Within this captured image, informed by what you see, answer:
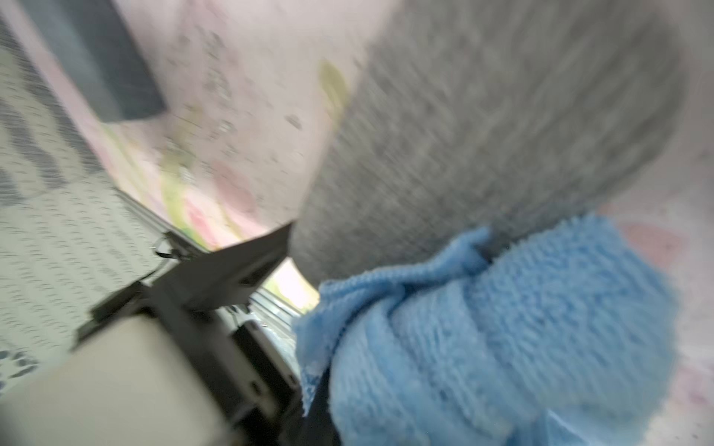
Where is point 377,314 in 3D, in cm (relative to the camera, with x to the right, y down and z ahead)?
(0.6, 2.3, 6.5)

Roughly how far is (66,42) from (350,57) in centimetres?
21.0

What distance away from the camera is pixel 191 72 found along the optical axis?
163mm

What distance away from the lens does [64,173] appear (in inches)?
18.26

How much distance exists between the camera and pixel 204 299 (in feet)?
0.399

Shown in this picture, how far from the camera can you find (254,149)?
0.169m

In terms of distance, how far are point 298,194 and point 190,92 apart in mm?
104

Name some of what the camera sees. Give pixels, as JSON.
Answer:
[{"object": "blue cloth", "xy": [502, 327]}]

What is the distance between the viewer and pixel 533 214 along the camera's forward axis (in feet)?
0.216

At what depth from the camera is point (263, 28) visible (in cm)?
11.6

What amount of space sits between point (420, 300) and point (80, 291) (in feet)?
2.502

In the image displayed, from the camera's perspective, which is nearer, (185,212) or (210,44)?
(210,44)

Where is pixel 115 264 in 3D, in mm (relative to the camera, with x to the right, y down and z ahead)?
(-534, 93, 562)

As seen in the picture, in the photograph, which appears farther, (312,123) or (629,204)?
(312,123)

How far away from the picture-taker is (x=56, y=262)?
1.601ft

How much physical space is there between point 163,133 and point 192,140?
5.2cm

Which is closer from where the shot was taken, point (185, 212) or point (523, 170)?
point (523, 170)

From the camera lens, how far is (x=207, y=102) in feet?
0.561
